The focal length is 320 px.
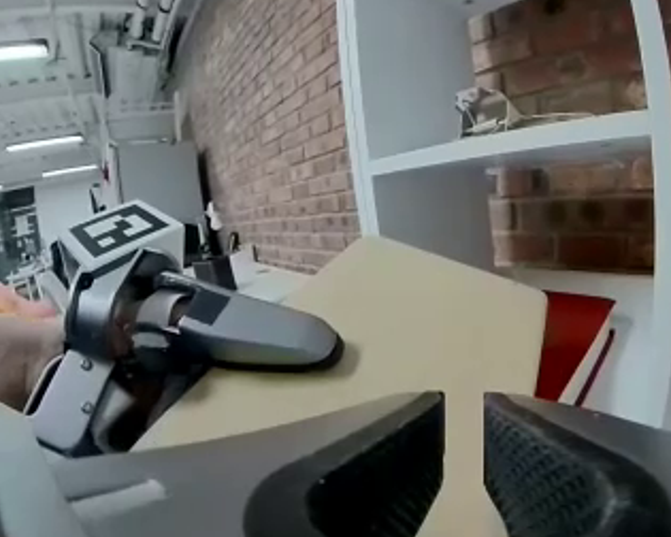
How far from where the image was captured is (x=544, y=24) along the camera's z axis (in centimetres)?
34.1

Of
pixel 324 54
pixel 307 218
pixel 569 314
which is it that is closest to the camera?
pixel 569 314

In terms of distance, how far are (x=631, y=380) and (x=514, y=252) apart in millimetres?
329

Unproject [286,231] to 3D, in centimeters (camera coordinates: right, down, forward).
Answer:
(-19.3, -14.2, 131.5)

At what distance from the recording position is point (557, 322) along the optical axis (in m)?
0.28

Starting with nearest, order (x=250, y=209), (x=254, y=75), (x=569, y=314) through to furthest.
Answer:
(x=569, y=314) < (x=254, y=75) < (x=250, y=209)

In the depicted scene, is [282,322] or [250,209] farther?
[250,209]

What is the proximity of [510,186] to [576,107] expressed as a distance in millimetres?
176

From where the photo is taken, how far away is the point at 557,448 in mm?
58

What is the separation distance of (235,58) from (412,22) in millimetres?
1452

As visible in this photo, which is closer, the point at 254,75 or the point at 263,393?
the point at 263,393

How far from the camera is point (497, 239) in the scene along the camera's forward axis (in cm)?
53.2

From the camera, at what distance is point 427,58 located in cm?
34.5

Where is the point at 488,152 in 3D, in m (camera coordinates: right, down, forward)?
(0.106, -0.084, 0.203)

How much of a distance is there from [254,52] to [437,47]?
1190 mm

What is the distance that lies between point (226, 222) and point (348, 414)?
81.84 inches

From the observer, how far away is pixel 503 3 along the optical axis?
1.047 feet

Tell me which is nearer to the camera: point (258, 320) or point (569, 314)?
point (258, 320)

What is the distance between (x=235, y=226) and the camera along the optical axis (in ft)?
6.27

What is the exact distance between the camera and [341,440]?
0.08 metres

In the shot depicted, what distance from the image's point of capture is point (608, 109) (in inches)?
11.95

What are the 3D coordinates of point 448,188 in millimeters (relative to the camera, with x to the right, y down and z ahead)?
(141, -103, 388)

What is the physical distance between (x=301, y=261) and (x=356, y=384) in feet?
3.65
